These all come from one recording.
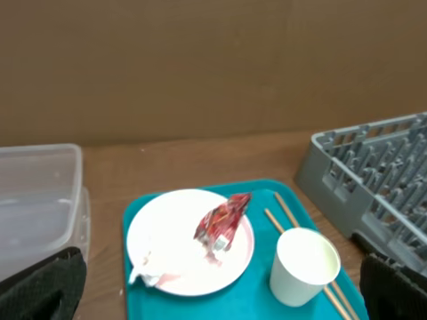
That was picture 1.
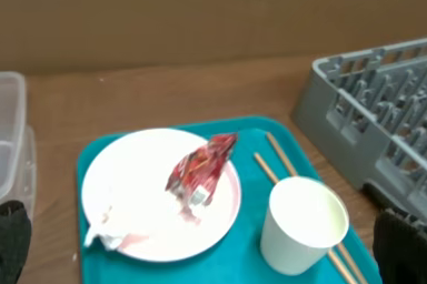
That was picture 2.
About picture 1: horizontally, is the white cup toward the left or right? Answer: Right.
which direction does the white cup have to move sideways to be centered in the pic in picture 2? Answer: Left.
